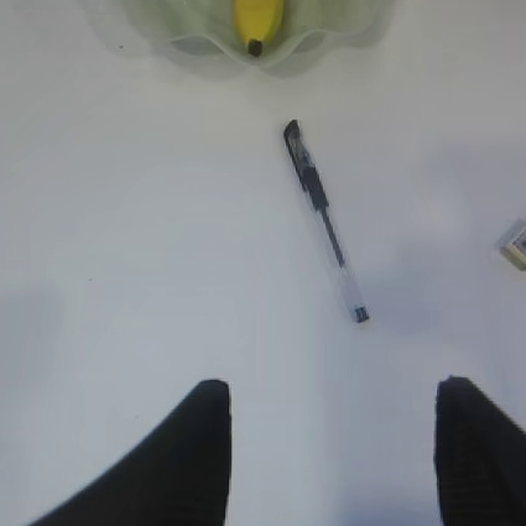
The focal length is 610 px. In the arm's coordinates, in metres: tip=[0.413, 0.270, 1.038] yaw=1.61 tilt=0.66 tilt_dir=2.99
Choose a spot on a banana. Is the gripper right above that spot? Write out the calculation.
Banana: pixel (255, 29)
Going straight down, the gripper lands at: (264, 433)
Offset right in the picture ≈ -0.017 m
Offset up in the picture ≈ 0.259 m
Picture right, in the arm's axes = (cos(yaw), sin(yaw)) = (cos(1.61), sin(1.61)) = (-0.039, 0.999)
Picture up, in the arm's axes = (-sin(yaw), cos(yaw)) = (-0.999, -0.039)
Move = offset right × picture right + offset up × picture up = -0.017 × (-0.039, 0.999) + 0.259 × (-0.999, -0.039) = (-0.258, -0.027) m
New position = tip + move = (0.413, 0.270) + (-0.258, -0.027) = (0.155, 0.243) m
Length of the move = √((-0.258)² + (-0.027)²) = 0.259 m
Lined up (within 0.02 m)? 0.259 ≥ 0.02, so no
